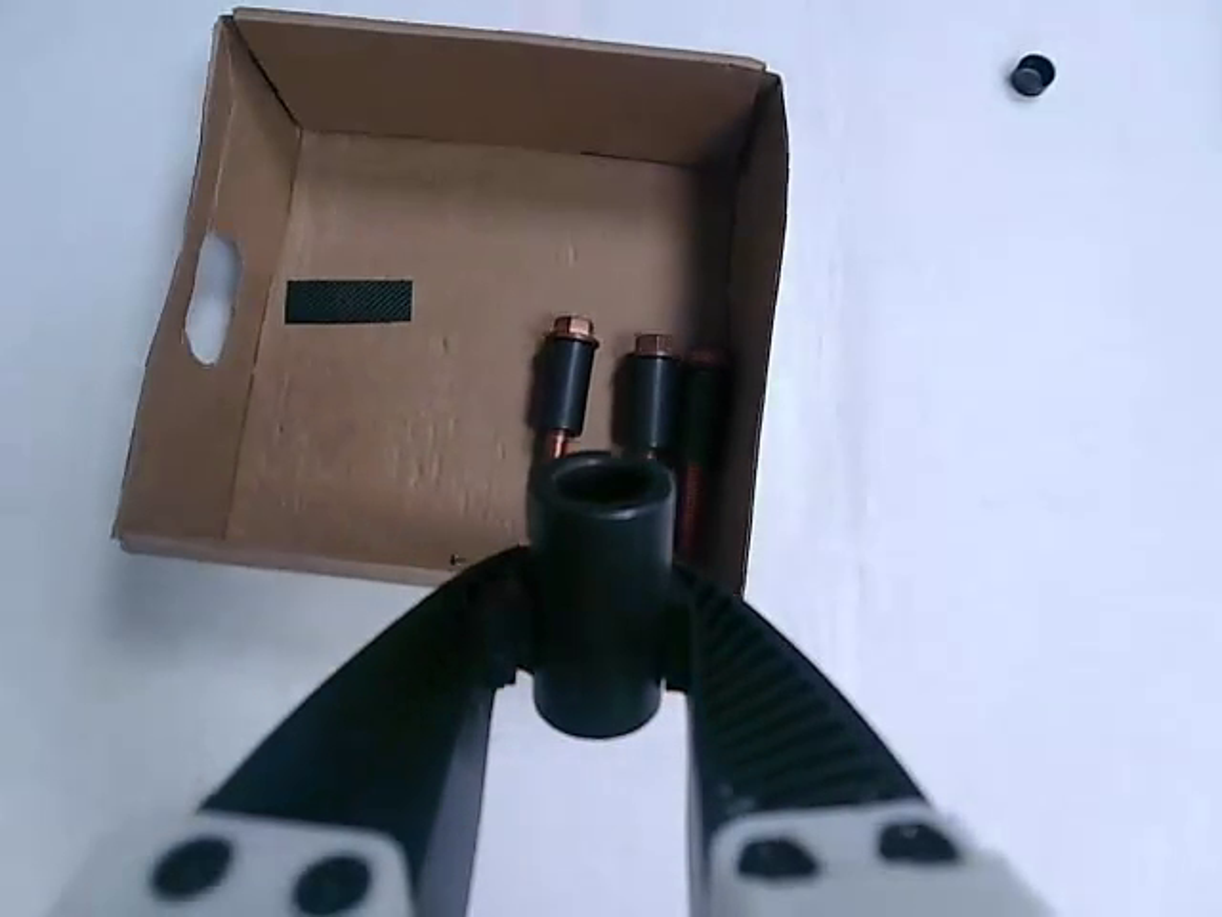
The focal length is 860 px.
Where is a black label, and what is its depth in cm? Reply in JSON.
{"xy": [348, 304], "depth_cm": 32.8}
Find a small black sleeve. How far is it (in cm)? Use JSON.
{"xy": [1032, 79], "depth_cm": 34.0}
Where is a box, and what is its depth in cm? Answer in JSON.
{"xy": [499, 39], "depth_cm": 27.8}
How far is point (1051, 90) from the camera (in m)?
0.342
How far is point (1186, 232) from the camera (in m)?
0.333
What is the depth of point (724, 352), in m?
0.322
